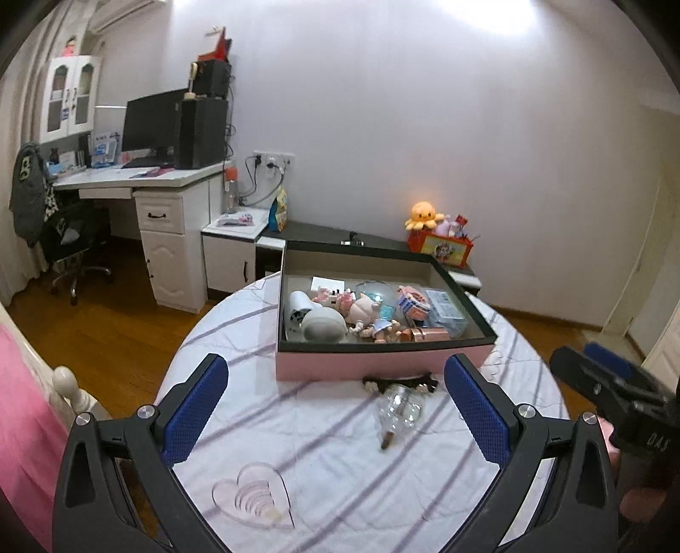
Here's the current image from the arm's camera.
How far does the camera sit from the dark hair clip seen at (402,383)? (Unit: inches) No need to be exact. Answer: 11 in, roughly.
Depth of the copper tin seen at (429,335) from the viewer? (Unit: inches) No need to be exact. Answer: 12 in or so.
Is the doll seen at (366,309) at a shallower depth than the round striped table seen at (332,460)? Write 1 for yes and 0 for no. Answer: 0
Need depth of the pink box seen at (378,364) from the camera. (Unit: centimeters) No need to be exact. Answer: Close to 28 cm.
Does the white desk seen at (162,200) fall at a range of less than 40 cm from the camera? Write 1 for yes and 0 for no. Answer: 0
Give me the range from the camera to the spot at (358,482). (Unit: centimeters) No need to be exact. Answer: Roughly 18 cm from the viewpoint.
